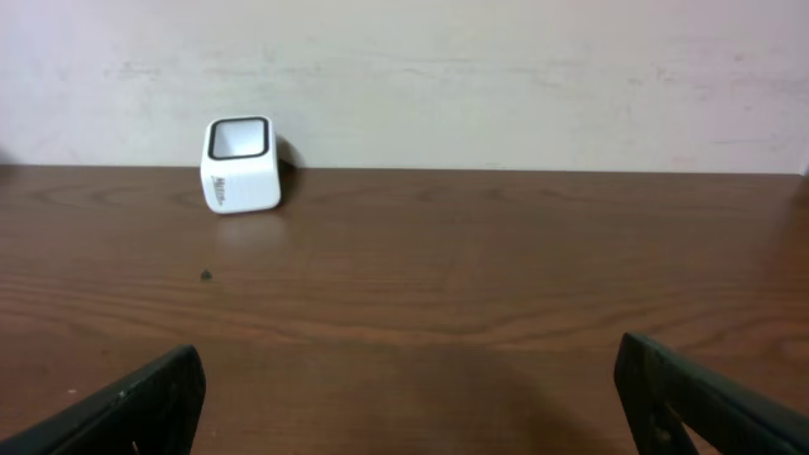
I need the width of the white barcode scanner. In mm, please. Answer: Around 86 mm, I'd say.
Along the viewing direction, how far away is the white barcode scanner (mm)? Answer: The depth is 470 mm.
